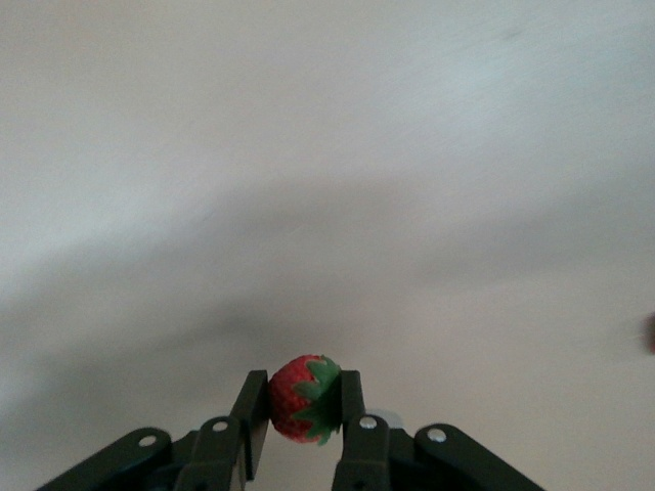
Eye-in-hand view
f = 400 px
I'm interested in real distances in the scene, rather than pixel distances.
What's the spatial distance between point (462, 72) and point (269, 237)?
16.2 centimeters.
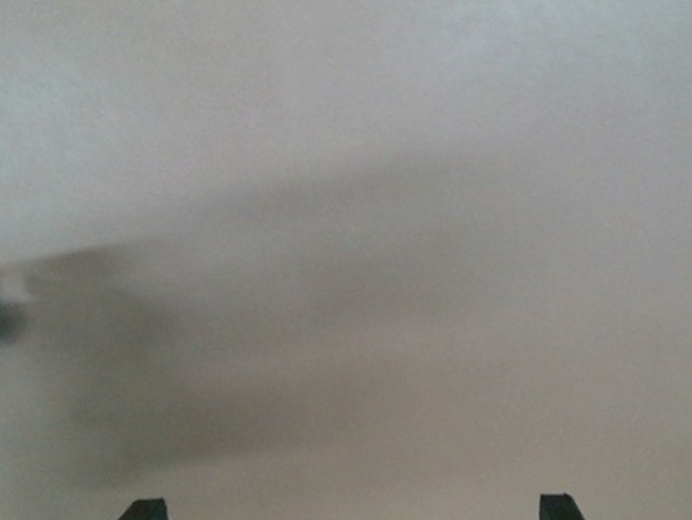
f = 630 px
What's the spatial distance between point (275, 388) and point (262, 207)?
18.7 centimeters.
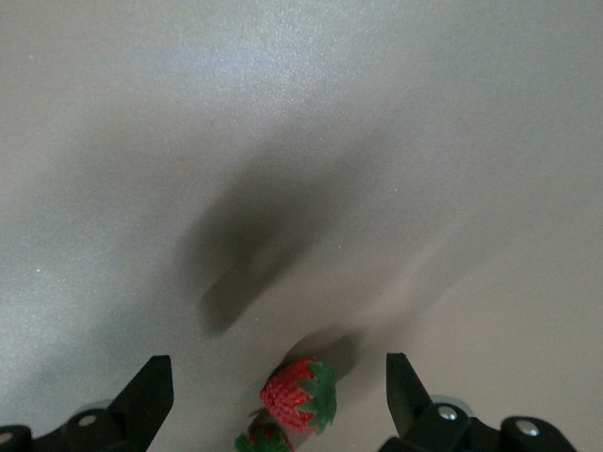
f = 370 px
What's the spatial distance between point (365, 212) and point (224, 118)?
7.0 centimeters.
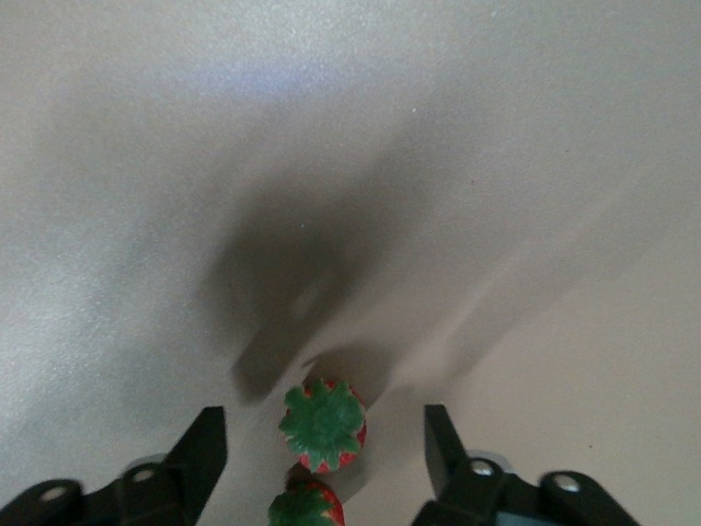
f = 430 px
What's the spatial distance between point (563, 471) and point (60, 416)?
16.5 centimeters.
